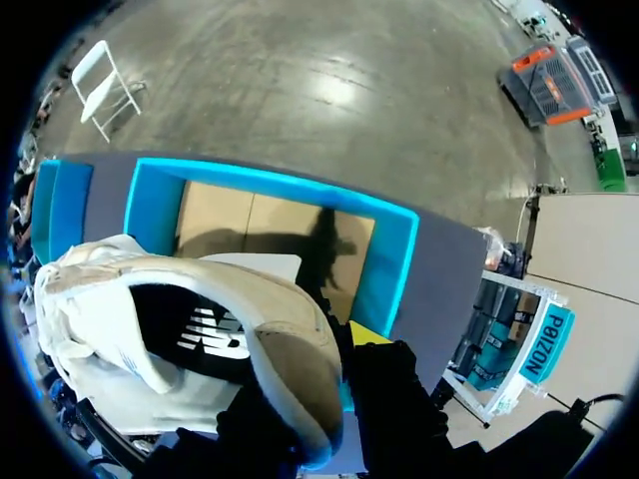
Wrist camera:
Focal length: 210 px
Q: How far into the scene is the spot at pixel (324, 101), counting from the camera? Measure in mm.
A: I'd estimate 1076 mm.
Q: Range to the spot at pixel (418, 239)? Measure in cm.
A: The spot at pixel (418, 239) sits about 39.1 cm away.
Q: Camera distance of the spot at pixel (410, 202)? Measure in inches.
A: The depth is 48.2 in.
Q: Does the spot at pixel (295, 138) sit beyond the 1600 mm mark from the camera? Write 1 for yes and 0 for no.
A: 0
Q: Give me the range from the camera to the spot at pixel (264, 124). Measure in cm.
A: Depth: 104.0 cm.
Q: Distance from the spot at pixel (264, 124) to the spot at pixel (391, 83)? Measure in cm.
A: Roughly 93.3 cm.
